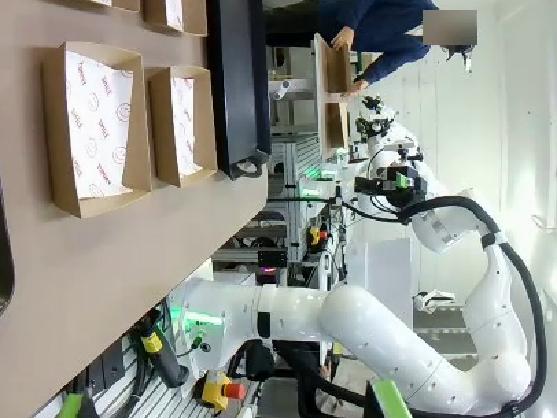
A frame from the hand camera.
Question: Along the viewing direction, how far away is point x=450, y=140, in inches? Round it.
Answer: 177 in.

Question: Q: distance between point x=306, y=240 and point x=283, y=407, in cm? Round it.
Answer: 195 cm.

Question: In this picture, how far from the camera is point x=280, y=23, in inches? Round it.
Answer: 90 in.

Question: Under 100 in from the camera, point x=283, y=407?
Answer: No.

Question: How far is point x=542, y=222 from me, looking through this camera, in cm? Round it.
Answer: 386 cm.

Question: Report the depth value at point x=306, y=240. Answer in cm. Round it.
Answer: 263 cm.

